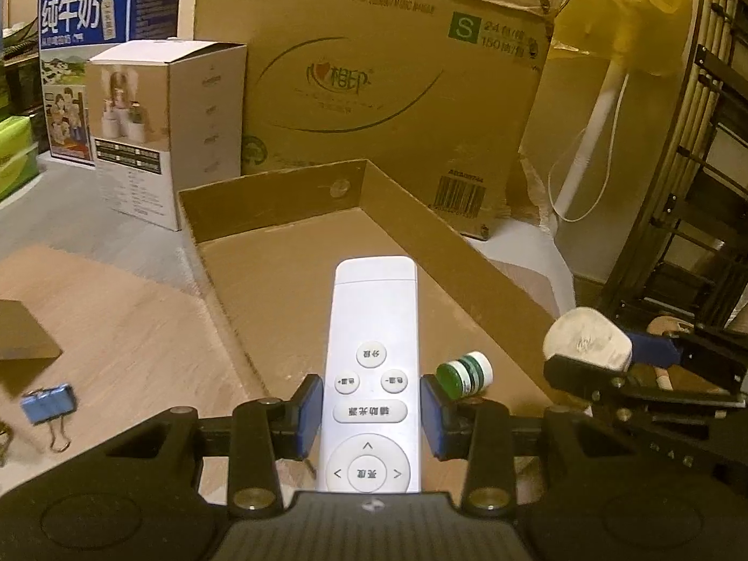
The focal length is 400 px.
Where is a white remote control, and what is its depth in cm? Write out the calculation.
Position in the image: (372, 424)
Endpoints: (325, 373), (418, 375)
Apparent size = sqrt((418 - 325)^2 + (375 - 373)^2) = 93 px
Real size ≈ 3.5 cm
Depth = focal length * real size / apparent size = 400 * 3.5 / 93 = 15.1 cm
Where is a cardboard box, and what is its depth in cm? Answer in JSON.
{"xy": [168, 125], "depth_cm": 31.4}
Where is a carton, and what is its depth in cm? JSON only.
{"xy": [85, 18], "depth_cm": 32.1}
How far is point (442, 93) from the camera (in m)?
0.374
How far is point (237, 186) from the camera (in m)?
0.360
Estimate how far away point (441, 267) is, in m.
0.382
